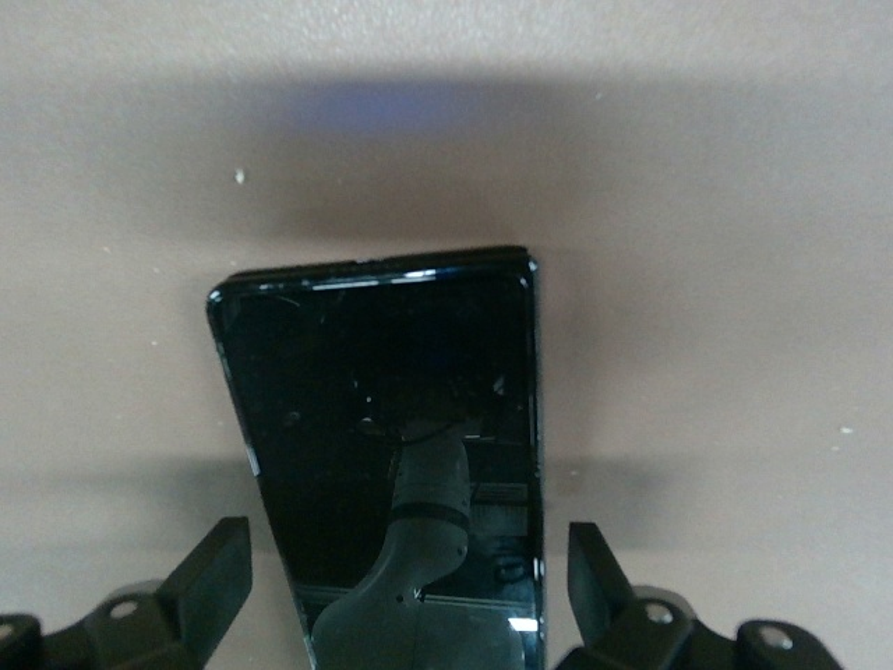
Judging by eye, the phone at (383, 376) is 0.120 meters from the camera.
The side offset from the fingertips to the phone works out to 0.004 meters to the left.
